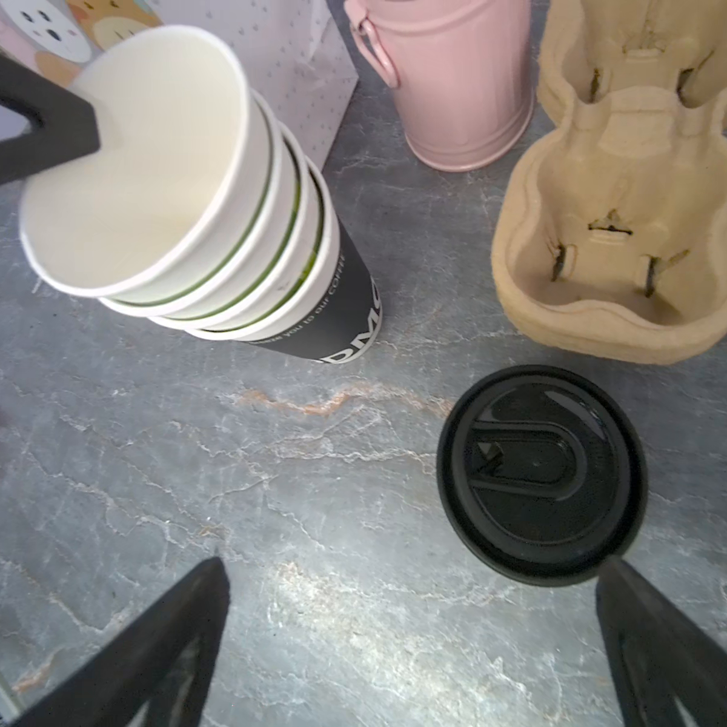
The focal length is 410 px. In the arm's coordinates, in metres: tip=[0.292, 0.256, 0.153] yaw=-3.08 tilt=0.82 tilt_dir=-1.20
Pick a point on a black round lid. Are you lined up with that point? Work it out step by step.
Black round lid: pixel (538, 472)
Spot straight below the gripper: (470, 537)
Error right in the image ≈ 0.031 m
Error up in the image ≈ 0.025 m
Image right, in the arm's axes = (cos(yaw), sin(yaw)) = (cos(-3.08), sin(-3.08)) = (-0.998, -0.062)
Image up, in the arm's axes = (-sin(yaw), cos(yaw)) = (0.062, -0.998)
Move = error right · image right + error up · image up = 0.031 · (-0.998, -0.062) + 0.025 · (0.062, -0.998) = (-0.029, -0.027) m
Goal = tip + move = (0.292, 0.256) + (-0.029, -0.027) = (0.263, 0.229) m
Distance to move = √((-0.029)² + (-0.027)²) = 0.040 m
Lined up (within 0.02 m)? 0.040 ≥ 0.02, so no
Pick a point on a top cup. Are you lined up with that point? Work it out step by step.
Top cup: pixel (149, 171)
Spot straight below the gripper: (470, 537)
Error right in the image ≈ -0.101 m
Error up in the image ≈ 0.129 m
Image right, in the arm's axes = (cos(yaw), sin(yaw)) = (cos(-3.08), sin(-3.08)) = (-0.998, -0.062)
Image up, in the arm's axes = (-sin(yaw), cos(yaw)) = (0.062, -0.998)
Move = error right · image right + error up · image up = -0.101 · (-0.998, -0.062) + 0.129 · (0.062, -0.998) = (0.109, -0.122) m
Goal = tip + move = (0.292, 0.256) + (0.109, -0.122) = (0.401, 0.134) m
Distance to move = √(0.109² + (-0.122)²) = 0.164 m
Lined up (within 0.02 m)? 0.164 ≥ 0.02, so no
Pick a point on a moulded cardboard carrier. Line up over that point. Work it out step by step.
Moulded cardboard carrier: pixel (629, 220)
Spot straight below the gripper: (470, 537)
Error right in the image ≈ 0.088 m
Error up in the image ≈ 0.147 m
Image right, in the arm's axes = (cos(yaw), sin(yaw)) = (cos(-3.08), sin(-3.08)) = (-0.998, -0.062)
Image up, in the arm's axes = (-sin(yaw), cos(yaw)) = (0.062, -0.998)
Move = error right · image right + error up · image up = 0.088 · (-0.998, -0.062) + 0.147 · (0.062, -0.998) = (-0.079, -0.152) m
Goal = tip + move = (0.292, 0.256) + (-0.079, -0.152) = (0.213, 0.104) m
Distance to move = √((-0.079)² + (-0.152)²) = 0.171 m
Lined up to begin with (within 0.02 m)? 0.171 ≥ 0.02, so no
